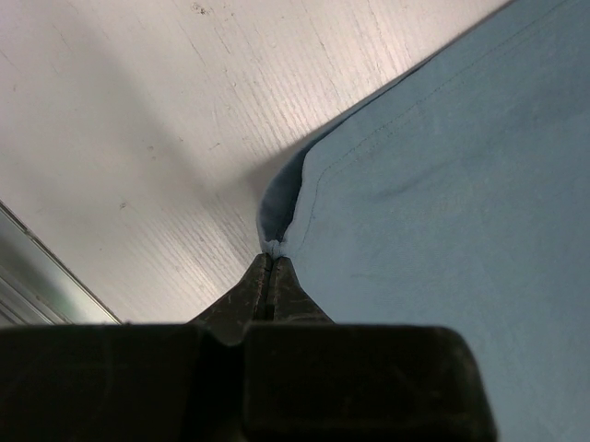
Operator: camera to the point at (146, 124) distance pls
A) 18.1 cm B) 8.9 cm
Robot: A
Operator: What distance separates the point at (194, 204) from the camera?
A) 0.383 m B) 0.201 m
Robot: B
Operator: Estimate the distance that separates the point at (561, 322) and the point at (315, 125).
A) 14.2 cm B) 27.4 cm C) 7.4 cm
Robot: B
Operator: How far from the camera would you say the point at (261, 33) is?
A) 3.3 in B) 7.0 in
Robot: B
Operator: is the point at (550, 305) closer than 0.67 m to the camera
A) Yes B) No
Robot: A
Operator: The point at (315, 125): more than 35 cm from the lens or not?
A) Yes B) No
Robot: B
